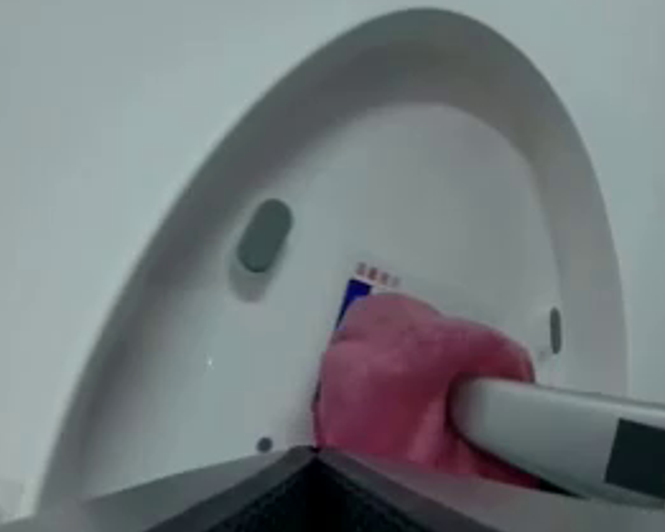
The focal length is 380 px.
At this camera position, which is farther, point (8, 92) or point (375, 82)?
point (375, 82)

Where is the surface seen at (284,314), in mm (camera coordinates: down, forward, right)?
(25, 196, -25)

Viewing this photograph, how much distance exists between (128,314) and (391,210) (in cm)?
15.5

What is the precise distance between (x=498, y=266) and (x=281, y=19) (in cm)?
22.6

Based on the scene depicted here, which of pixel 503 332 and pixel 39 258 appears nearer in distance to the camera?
pixel 39 258

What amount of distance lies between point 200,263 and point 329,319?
0.254 ft

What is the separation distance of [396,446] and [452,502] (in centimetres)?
6.3

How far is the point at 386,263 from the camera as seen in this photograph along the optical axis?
228 mm

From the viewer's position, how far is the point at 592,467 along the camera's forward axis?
96 mm

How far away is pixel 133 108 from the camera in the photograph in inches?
6.64

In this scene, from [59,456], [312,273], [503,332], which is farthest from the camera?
[503,332]

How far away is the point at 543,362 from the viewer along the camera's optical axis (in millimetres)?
311

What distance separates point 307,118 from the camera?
0.648 ft

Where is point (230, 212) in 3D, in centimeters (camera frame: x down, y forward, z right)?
(-2.6, 17.9, -4.9)

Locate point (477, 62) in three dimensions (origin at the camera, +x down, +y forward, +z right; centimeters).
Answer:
(-14.0, 24.1, 10.1)

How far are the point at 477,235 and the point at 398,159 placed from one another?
85 mm

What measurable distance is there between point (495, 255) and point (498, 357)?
15.4 cm

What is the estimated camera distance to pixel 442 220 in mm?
251

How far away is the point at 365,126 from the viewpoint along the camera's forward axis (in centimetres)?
21.8

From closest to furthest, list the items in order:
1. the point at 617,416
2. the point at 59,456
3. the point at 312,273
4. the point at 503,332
the point at 617,416 → the point at 59,456 → the point at 312,273 → the point at 503,332

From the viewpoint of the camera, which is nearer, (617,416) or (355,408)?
(617,416)

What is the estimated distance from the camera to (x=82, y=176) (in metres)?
0.157

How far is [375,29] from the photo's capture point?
18.4 centimetres
